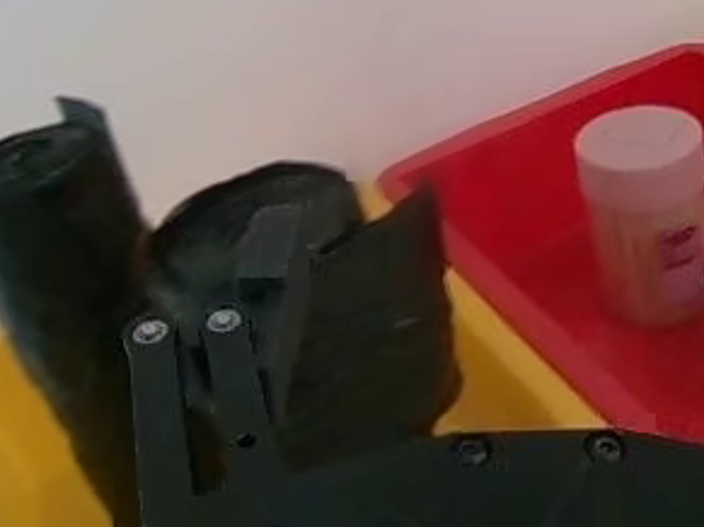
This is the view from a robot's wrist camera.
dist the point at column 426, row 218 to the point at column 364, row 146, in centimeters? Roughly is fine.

About 26 centimeters

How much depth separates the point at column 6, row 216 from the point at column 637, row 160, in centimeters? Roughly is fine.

About 11 centimeters

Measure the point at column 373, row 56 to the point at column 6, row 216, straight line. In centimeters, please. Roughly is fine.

About 24 centimeters

